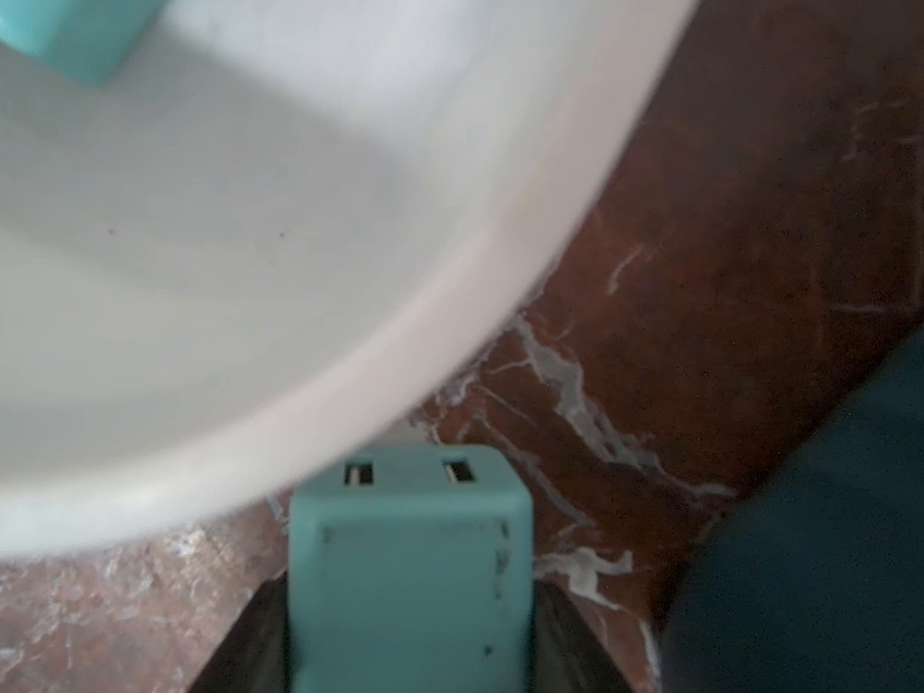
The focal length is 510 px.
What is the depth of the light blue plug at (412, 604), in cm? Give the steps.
Physical size ≈ 3.9 cm
Opposite edges: (288, 604), (532, 604)
Apparent size = 532 − 288 = 244 px
Distance from the camera = focal length × physical size ÷ apparent size = 510 × 3.9 ÷ 244 = 8.2 cm
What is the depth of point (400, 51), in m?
0.093
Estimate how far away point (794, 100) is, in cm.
10.4
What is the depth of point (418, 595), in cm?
8.1
